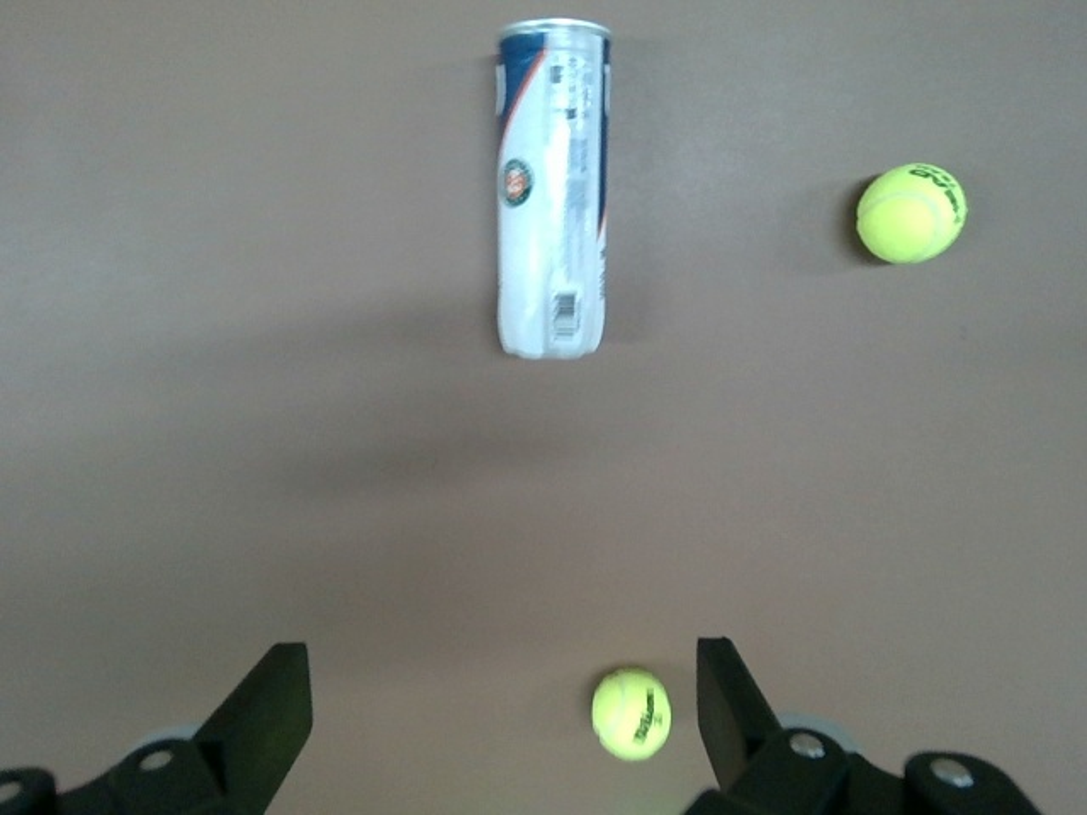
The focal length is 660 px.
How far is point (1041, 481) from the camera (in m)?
0.54
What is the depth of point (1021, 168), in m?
0.47
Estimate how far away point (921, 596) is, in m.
0.57
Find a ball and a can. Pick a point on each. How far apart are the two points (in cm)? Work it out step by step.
Ball: pixel (911, 211), depth ~ 43.0 cm
Can: pixel (552, 106), depth ~ 40.9 cm
Gap in the image plane ~ 24.4 cm
Depth gap = 43.0 - 40.9 = 2.1 cm
Distance = sqrt(gap in the image plane**2 + depth gap**2) = sqrt(24.4**2 + 2.1**2) = 24.5 cm
